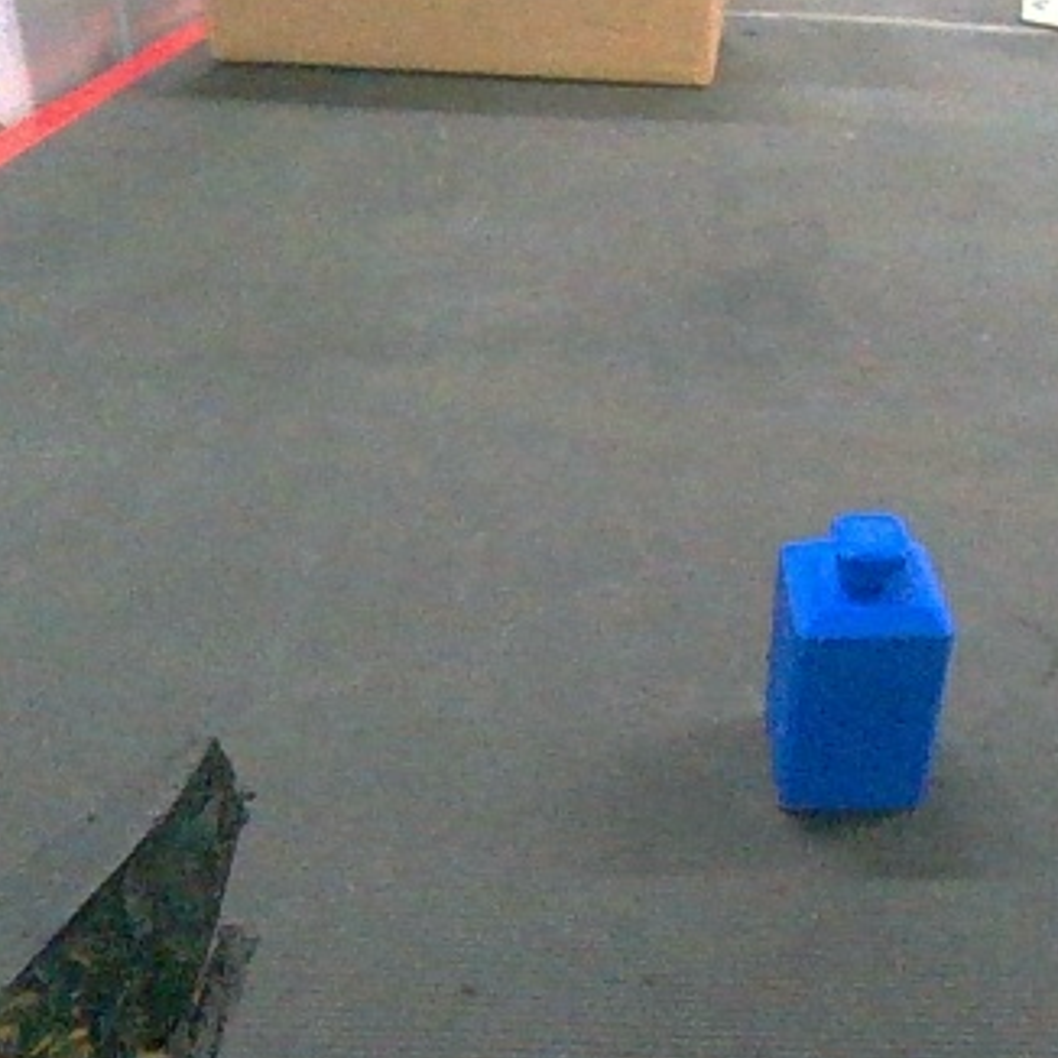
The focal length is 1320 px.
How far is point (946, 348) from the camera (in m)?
0.706
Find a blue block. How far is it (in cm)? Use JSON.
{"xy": [861, 624], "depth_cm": 36.7}
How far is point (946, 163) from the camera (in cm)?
101.0
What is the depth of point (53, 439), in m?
0.587
